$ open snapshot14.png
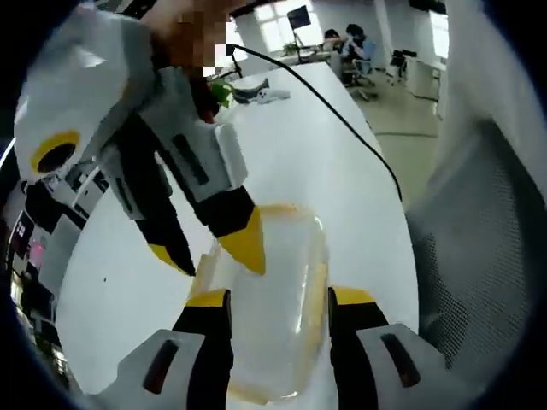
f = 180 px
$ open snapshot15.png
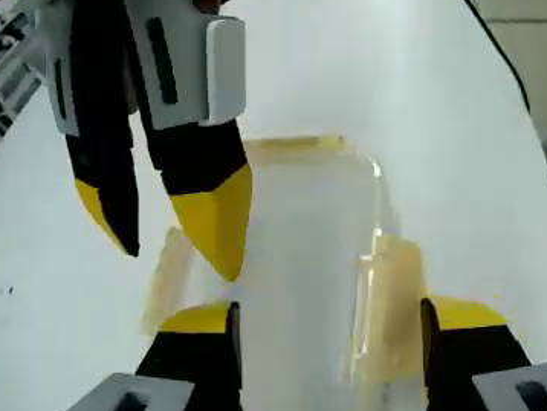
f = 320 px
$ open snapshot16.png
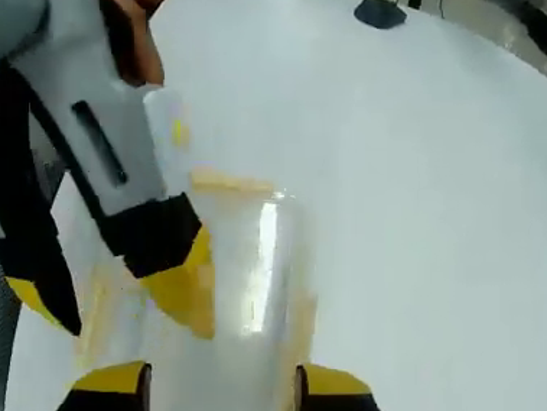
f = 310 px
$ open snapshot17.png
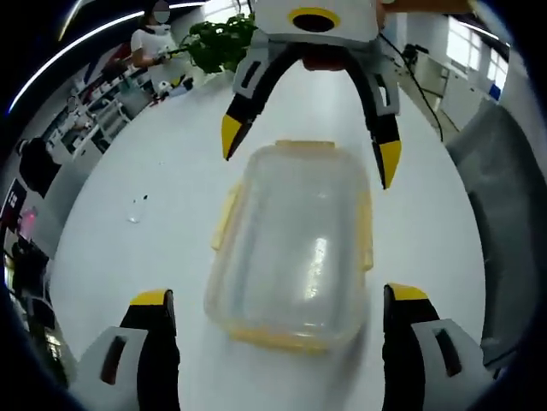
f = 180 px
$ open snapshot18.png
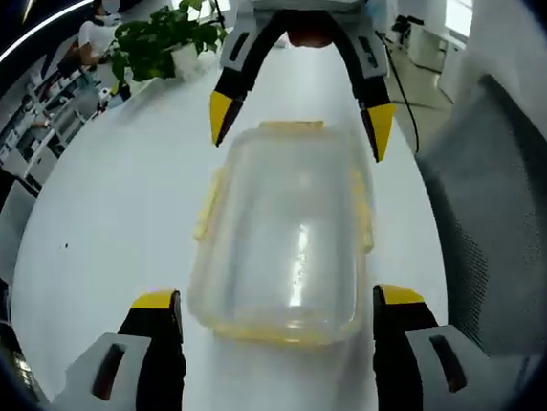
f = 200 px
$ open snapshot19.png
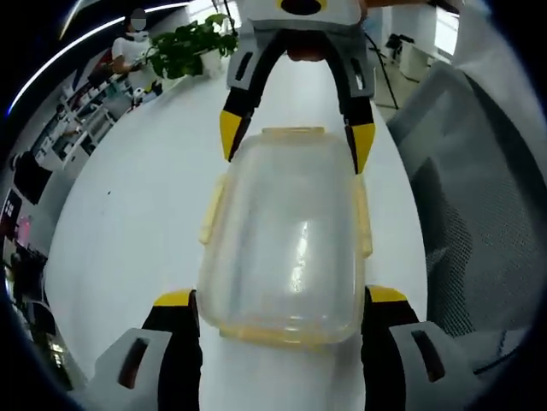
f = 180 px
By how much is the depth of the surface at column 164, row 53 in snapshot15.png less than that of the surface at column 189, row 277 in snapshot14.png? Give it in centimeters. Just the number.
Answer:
15.0
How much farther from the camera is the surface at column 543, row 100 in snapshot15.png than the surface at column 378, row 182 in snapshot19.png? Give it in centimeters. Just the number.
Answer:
81.4
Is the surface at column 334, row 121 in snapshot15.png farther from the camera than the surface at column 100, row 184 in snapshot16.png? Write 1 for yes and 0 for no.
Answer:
1
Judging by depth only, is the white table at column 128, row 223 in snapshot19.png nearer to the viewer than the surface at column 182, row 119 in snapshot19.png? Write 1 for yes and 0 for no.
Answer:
1
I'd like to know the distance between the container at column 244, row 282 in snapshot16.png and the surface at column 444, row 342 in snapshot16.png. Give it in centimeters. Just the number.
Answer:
18.0
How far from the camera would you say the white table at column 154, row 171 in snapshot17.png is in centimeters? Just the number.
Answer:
32.0
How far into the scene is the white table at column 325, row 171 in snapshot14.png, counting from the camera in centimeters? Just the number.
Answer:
30.2
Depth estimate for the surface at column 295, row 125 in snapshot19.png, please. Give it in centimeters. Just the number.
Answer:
28.8
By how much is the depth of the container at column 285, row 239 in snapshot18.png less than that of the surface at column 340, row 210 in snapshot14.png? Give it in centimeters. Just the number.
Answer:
4.4
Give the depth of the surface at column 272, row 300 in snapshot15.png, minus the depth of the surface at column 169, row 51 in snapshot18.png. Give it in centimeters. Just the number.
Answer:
-17.6
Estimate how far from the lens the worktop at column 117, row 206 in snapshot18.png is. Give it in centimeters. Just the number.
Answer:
26.1
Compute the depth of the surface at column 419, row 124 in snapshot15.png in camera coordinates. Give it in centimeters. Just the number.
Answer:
24.0
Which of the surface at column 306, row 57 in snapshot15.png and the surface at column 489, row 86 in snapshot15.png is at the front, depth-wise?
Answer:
surface at column 489, row 86 in snapshot15.png
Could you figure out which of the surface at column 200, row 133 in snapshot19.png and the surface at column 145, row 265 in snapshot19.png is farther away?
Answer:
surface at column 200, row 133 in snapshot19.png
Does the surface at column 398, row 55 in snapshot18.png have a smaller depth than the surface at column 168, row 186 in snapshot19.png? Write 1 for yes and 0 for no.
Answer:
0
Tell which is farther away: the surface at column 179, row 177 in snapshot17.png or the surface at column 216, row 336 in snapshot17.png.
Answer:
surface at column 179, row 177 in snapshot17.png
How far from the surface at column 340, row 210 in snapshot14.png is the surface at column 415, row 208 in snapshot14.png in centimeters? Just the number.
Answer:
11.7
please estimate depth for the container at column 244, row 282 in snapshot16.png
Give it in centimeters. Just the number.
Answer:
22.0
